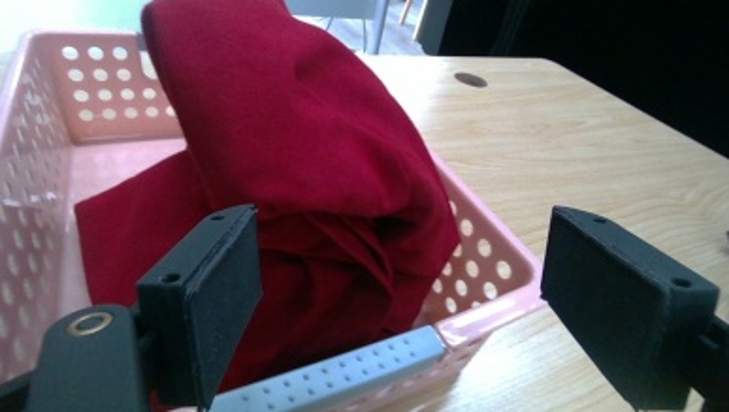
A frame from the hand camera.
Query: Point to the basket, then give the depth in millimetres.
Result: (27, 157), 210 mm
